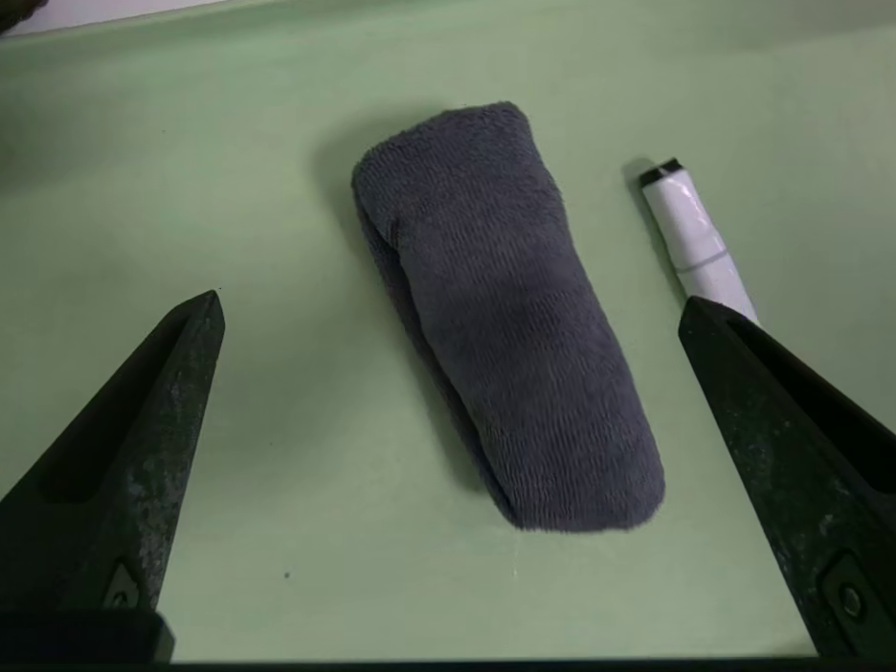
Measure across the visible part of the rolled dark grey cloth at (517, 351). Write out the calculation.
Actual size ≈ 12.1 cm
Edge pixels: (425, 121), (589, 532)
Size in pixels = √((589 − 425)² + (532 − 121)²) = 443 px
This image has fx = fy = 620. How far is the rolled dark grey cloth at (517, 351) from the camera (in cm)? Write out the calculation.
Depth = focal length × actual size / size in pixels = 620 × 12.1 / 443 = 16.9 cm
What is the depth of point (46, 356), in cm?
19.1
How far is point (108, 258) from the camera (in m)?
0.194
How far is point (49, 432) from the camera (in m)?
0.191
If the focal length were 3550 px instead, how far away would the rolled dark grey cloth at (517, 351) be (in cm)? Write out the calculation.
Depth = focal length × actual size / size in pixels = 3550 × 12.1 / 443 = 97.0 cm
